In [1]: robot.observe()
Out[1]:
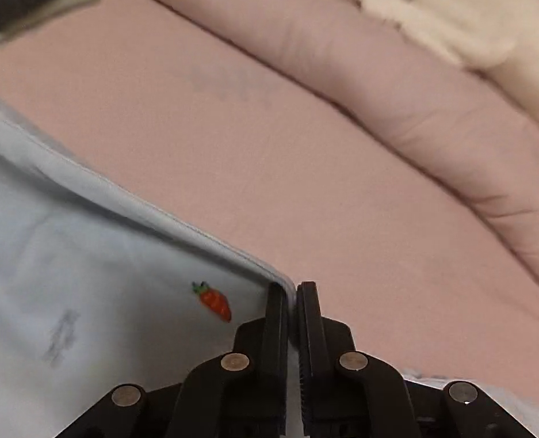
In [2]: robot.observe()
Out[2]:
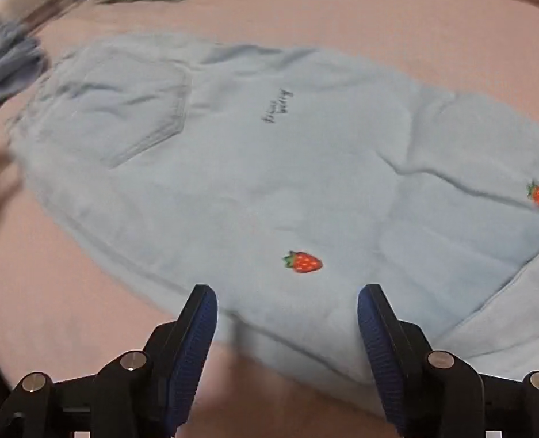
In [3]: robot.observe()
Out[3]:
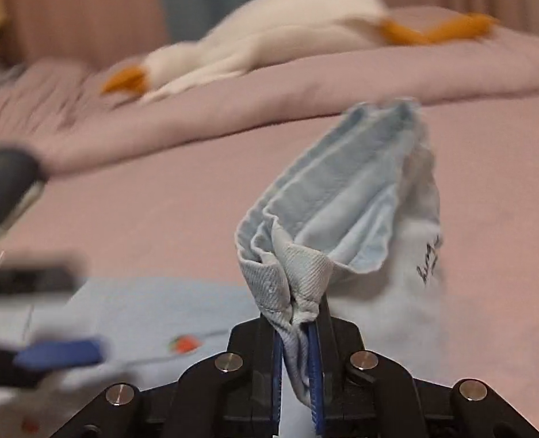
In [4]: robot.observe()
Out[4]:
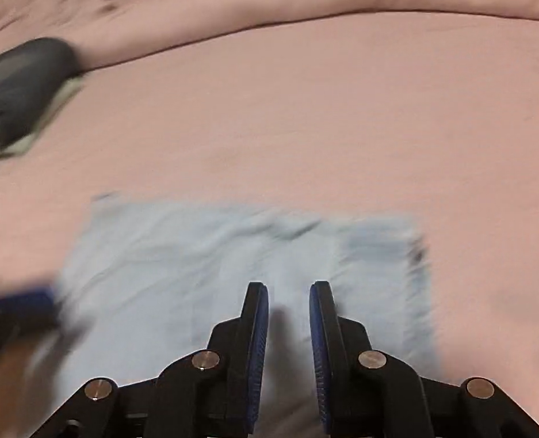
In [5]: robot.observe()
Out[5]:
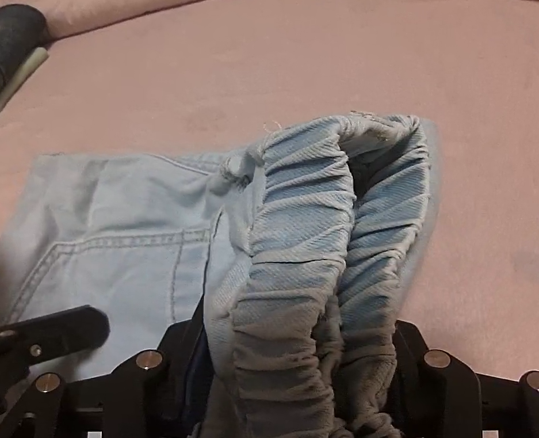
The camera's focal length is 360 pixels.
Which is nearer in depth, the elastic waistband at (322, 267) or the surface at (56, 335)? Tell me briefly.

The elastic waistband at (322, 267) sits closer.

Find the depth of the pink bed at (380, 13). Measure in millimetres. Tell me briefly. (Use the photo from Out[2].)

It's 339 mm away.

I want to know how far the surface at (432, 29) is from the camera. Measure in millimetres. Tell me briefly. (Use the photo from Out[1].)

The surface at (432, 29) sits about 423 mm away.

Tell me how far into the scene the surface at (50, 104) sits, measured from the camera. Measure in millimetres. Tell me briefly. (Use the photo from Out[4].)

Approximately 495 mm.

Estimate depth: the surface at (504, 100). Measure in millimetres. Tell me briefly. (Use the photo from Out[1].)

Around 426 mm.

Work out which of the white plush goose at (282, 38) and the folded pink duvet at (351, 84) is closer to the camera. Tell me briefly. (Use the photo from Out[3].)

Looks like the folded pink duvet.

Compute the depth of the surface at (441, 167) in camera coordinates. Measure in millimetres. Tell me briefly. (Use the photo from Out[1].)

Looks like 298 mm.

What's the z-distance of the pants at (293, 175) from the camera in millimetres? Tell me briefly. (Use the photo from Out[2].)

Its depth is about 219 mm.

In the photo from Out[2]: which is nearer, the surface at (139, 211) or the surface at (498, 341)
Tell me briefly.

The surface at (498, 341) sits closer.

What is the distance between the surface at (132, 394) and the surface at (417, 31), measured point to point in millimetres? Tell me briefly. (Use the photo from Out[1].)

About 520 mm.

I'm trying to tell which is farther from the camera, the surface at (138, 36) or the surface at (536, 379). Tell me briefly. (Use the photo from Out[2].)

The surface at (138, 36), it's more distant.

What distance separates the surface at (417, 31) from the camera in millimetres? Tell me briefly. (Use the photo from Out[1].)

Maybe 418 mm.

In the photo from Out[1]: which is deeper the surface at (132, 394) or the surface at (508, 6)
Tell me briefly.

The more distant is the surface at (508, 6).

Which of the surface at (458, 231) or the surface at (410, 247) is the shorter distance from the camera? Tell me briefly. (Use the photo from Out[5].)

Should be the surface at (410, 247).

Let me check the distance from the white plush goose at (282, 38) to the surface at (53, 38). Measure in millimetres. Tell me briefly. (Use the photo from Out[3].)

The distance is about 1104 mm.

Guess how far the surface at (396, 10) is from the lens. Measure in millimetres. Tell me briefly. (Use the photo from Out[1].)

420 mm, roughly.

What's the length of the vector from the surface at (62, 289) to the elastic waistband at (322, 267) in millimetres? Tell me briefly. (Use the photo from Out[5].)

My estimate is 144 mm.

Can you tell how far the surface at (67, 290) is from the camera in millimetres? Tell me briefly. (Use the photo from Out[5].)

About 159 mm from the camera.

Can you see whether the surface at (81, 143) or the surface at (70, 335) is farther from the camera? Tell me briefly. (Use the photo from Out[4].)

My answer is the surface at (81, 143).

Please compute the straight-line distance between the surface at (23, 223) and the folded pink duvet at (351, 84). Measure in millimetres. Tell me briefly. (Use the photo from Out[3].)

Approximately 650 mm.

